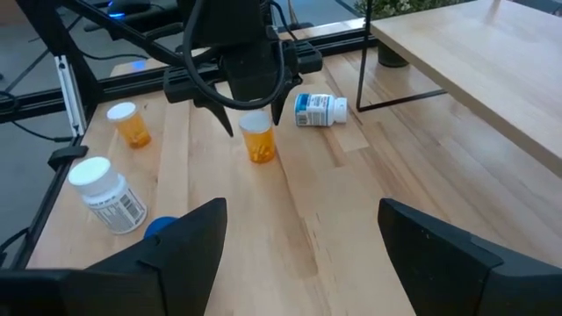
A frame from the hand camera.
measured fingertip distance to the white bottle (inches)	13.9
